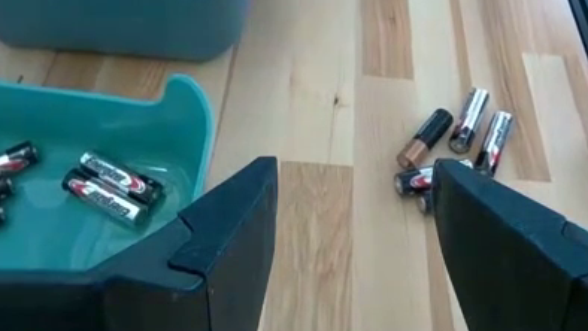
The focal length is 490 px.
Only counting the approach direction, the black-and-copper battery at column 20, row 155 is forward of the fingertip plane by 15.8 centimeters.
For alignment with the black-and-copper battery at column 20, row 155, the direction of travel is left.
The distance separating the copper-topped dark battery at column 438, row 124 from the fingertips is 22.0 centimeters.
To center on the silver battery at column 500, row 125, the arm must translate right.
Along the camera's viewing axis, the silver battery at column 500, row 125 is 32.1 centimeters out.
